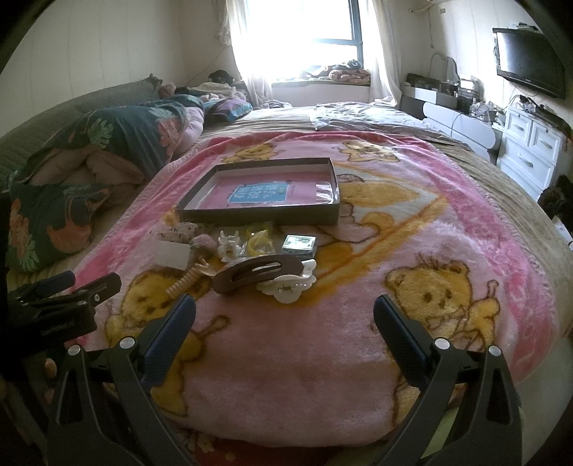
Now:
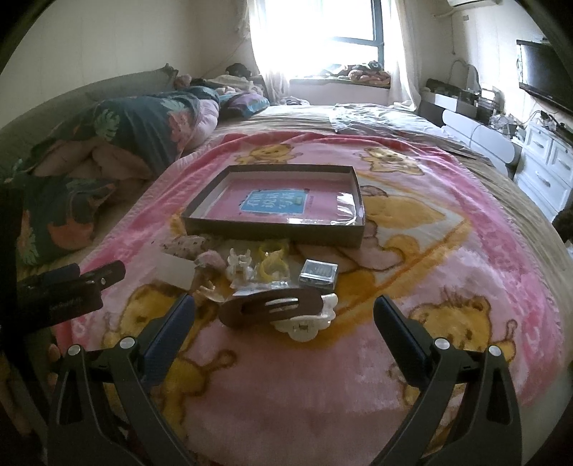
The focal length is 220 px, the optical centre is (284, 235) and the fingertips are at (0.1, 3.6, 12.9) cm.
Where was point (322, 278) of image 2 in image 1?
[303, 248]
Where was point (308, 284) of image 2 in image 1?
[290, 254]
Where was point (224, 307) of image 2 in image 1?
[216, 277]
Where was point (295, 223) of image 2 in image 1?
[278, 206]
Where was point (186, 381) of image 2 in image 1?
[184, 349]
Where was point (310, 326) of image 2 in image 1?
[293, 287]
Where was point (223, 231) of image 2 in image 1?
[213, 219]
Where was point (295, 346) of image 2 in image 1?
[281, 306]
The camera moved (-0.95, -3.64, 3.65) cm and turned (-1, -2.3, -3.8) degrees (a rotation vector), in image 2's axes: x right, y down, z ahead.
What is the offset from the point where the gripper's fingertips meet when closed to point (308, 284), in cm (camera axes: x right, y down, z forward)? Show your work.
Match in image 1: (290, 254)
Lens distortion: small
Without the rotation = (290, 254) rotated by (1, 2.3, 3.8) degrees = (298, 251)
Disparity in y = 251 - 284 = -33 px
Pixels from centre = 251 - 235 = 16 px
Depth = (focal length * move down - pixels from centre * move ahead) / disparity = (220 * (-3.64) - 16 * 3.65) / (-33) = (-800.8 - 58.4) / (-33) = -859.2 / (-33) = 26.0 cm
Right of the camera = (x - centre x) * depth / focal length = (308 - 284) * 26.0 / 220 = 2.8 cm
Down from the camera = (y - centre y) * depth / focal length = (284 - 235) * 26.0 / 220 = 5.8 cm
Offset = (right, down, depth) - fingertips = (2.8, 5.8, 26.0) - (0.1, 3.6, 12.9) = (2.7, 2.2, 13.1) cm
Is that point where the fingertips would close? no
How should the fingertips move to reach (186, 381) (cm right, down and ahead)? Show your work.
Match in image 1: (184, 349)
Lens distortion: too large to triangulate
Depth ~ 17.5 cm
Right of the camera ~ -10.2 cm
Down from the camera ~ 15.2 cm
Offset = (right, down, depth) - fingertips = (-10.2, 15.2, 17.5) - (0.1, 3.6, 12.9) = (-10.3, 11.6, 4.6) cm
Is that point where the fingertips would close? no
